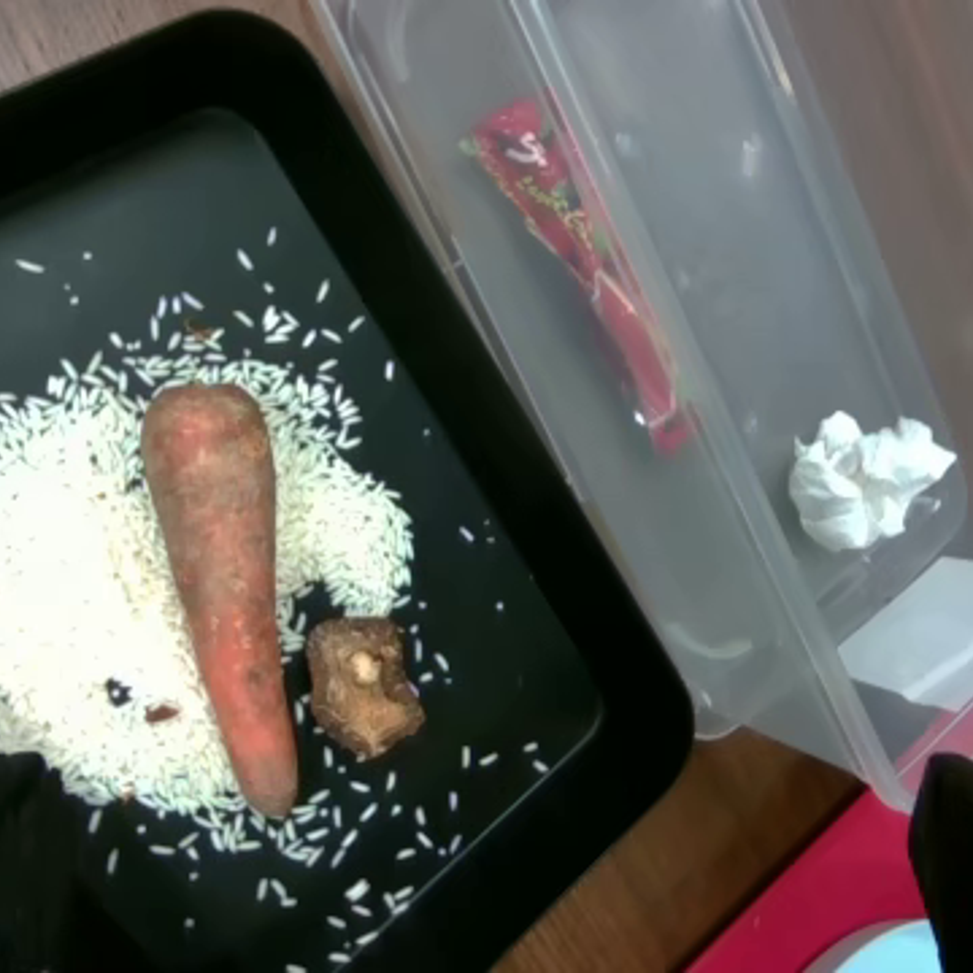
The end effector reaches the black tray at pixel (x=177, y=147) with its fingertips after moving ninety-six millimetres left, forty-nine millimetres up and two hundred thirteen millimetres forward.
